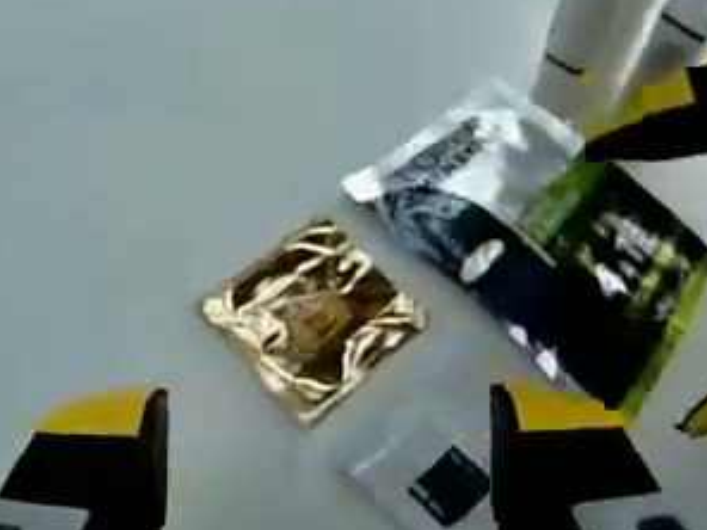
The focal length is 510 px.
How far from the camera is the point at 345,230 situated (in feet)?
0.69

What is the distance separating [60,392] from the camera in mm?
162

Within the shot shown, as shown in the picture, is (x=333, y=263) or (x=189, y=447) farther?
(x=333, y=263)

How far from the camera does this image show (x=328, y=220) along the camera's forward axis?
21.2 centimetres

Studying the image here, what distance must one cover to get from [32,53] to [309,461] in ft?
0.97

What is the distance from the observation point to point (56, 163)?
215 mm

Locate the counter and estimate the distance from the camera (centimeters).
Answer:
(46, 94), 24.0 centimeters

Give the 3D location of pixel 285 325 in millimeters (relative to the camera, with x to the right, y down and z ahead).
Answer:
(-25, 23, 186)

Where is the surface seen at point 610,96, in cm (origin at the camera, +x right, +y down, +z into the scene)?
(14.4, -8.6, 24.3)

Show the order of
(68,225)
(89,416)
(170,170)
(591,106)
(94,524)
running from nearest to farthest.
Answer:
(94,524)
(89,416)
(68,225)
(170,170)
(591,106)

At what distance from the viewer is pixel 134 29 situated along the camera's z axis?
0.28m

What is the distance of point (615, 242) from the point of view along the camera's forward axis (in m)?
0.21

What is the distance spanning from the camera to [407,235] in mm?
208

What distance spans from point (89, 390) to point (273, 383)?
0.224 feet

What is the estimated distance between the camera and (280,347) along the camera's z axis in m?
0.18

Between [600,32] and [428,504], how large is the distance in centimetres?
22.0

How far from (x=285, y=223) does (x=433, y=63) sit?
14.1 centimetres
